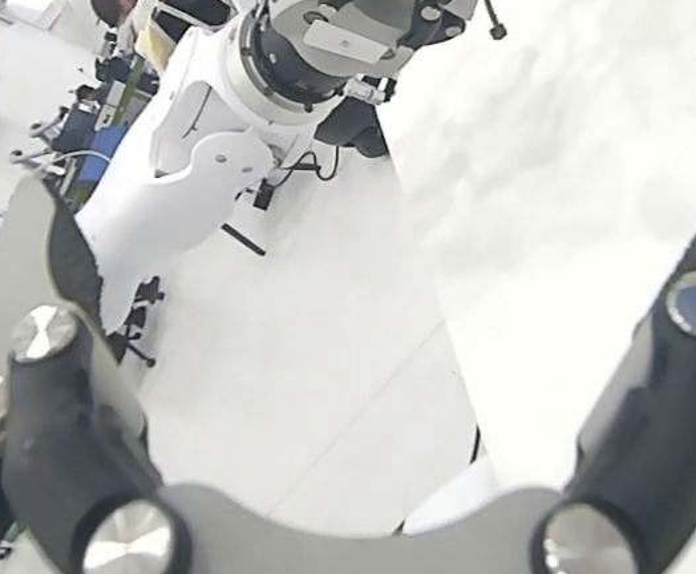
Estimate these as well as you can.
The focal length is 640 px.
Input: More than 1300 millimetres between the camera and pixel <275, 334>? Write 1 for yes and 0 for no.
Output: 1
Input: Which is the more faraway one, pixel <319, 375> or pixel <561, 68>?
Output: Pixel <319, 375> is the more distant one.
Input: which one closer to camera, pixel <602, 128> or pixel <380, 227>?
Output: Pixel <602, 128> is closest.
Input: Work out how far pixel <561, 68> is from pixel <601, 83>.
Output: approx 39 millimetres
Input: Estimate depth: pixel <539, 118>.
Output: The camera is 355 millimetres from pixel <539, 118>.
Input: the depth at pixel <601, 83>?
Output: Looks like 316 millimetres.
